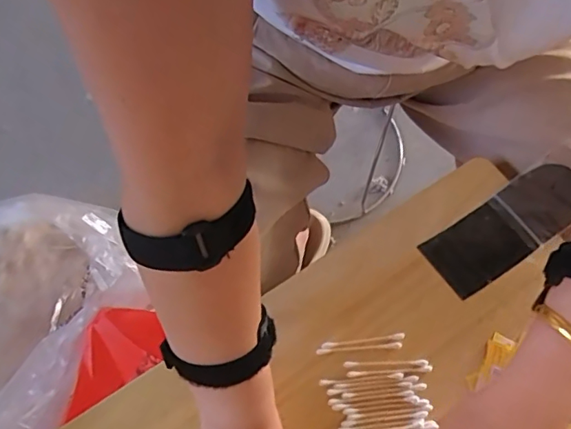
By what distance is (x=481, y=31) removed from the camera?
273mm

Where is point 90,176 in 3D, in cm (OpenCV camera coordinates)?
(-38.9, -7.6, 103.9)

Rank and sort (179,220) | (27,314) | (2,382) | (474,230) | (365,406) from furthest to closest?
(27,314) > (2,382) > (474,230) > (365,406) > (179,220)

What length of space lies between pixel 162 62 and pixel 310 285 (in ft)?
0.96

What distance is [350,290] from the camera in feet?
1.53

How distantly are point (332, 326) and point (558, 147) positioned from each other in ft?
0.92

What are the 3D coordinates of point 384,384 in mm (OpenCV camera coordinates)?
(83, 142, 429)

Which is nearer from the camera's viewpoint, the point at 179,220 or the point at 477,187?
the point at 179,220

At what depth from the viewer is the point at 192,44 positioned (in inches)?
8.59

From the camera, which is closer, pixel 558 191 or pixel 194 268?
pixel 194 268

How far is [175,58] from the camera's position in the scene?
0.22 m

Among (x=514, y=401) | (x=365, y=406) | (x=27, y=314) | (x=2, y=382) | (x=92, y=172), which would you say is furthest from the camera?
(x=92, y=172)

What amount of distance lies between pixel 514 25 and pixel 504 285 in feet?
0.88

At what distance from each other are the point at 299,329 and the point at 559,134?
0.31 metres

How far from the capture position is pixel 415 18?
269mm

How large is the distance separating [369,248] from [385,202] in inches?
22.36

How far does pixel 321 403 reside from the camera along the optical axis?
0.42m

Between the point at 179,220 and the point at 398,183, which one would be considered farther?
the point at 398,183

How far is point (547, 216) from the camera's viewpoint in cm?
48.5

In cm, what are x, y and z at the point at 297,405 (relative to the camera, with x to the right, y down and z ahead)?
(1.0, 15.8, 42.3)

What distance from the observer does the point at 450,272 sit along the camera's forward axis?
0.47 metres

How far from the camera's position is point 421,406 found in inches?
16.58

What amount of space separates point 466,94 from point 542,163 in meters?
0.10
